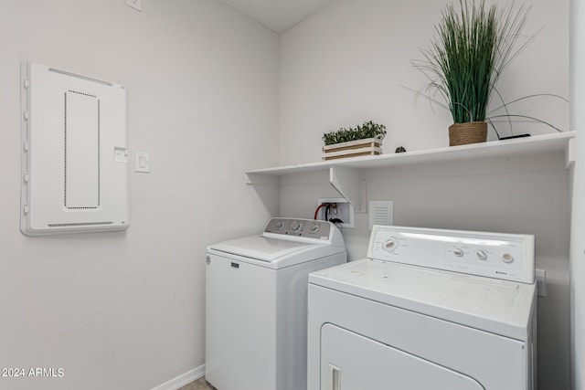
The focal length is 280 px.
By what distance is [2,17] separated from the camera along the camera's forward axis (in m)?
1.17

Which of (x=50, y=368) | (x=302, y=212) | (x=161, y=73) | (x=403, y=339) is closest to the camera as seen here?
(x=403, y=339)

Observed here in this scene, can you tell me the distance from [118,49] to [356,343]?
180 cm

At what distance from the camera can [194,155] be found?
1.79m

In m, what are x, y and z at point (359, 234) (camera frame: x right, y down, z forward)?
(0.43, 0.25, 1.81)

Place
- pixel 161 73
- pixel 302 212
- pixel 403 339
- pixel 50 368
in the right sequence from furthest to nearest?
pixel 302 212 > pixel 161 73 > pixel 50 368 > pixel 403 339

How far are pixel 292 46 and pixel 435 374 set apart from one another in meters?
2.28

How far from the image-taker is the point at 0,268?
115 centimetres

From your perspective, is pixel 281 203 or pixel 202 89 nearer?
pixel 202 89

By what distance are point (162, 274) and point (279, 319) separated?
77 centimetres

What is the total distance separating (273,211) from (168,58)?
50.5 inches

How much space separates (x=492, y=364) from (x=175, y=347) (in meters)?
1.62

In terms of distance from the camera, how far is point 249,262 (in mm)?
1440

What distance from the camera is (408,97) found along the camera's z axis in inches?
63.6

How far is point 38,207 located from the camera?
1215 millimetres

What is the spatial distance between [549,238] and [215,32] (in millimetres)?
2191

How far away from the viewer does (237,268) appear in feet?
4.93

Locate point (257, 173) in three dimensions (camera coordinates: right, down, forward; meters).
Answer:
(-0.26, -0.16, 2.09)

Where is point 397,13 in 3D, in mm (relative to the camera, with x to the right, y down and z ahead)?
(615, -1070, 1654)

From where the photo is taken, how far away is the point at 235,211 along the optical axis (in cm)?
202

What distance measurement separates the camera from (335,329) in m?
1.08

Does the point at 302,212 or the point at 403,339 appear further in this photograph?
the point at 302,212

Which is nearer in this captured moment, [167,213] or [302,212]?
[167,213]
